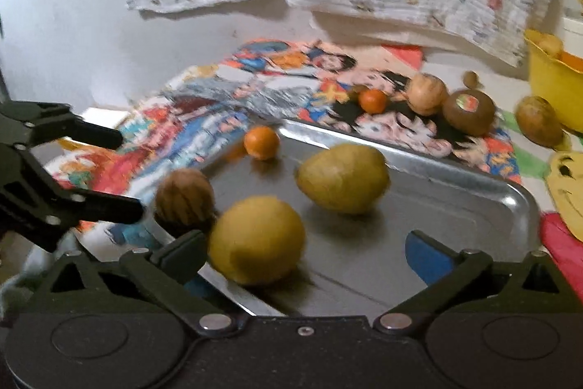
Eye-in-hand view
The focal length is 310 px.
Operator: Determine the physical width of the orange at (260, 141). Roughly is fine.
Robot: around 4 cm
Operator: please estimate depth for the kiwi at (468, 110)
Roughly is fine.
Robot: around 31 cm
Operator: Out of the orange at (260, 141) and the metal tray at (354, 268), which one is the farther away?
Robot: the orange
